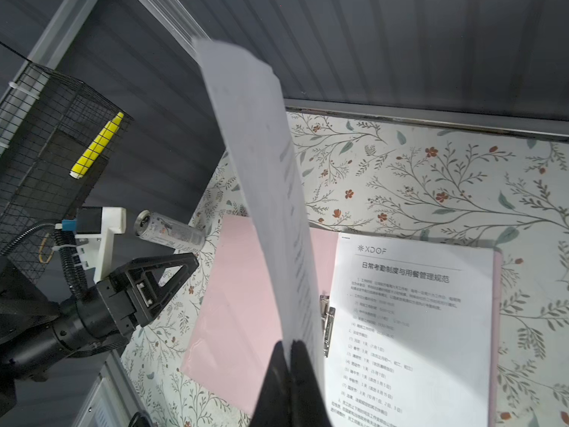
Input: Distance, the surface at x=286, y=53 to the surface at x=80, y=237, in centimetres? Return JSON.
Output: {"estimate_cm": 45.8}
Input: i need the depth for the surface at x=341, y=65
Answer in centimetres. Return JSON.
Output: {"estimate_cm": 46.4}
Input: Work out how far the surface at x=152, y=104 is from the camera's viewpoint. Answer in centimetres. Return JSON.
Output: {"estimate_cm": 58.8}
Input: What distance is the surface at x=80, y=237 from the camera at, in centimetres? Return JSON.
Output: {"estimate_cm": 31.2}
